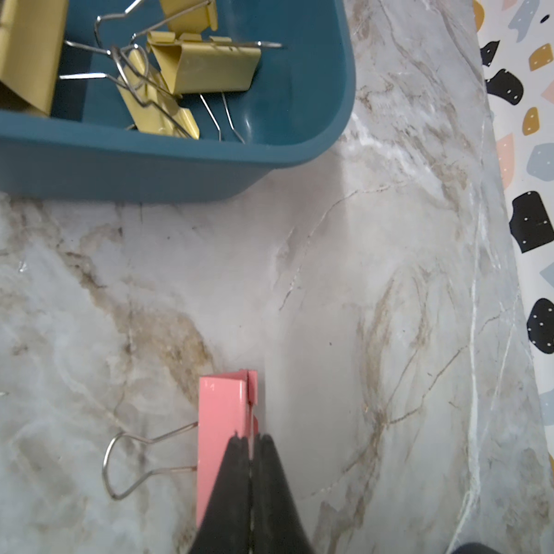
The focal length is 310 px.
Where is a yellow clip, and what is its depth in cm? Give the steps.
Position in the image: (201, 66)
Opposite edges: (157, 61), (255, 70)
Size in the image = √((255 - 157)² + (70 - 61)²) = 98 px
Physical size ≈ 4.9 cm
Distance = focal length × physical size / size in the image = 310 × 4.9 / 98 = 15.5 cm
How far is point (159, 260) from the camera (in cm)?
14.1
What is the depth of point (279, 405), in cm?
15.6
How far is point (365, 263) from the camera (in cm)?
20.2
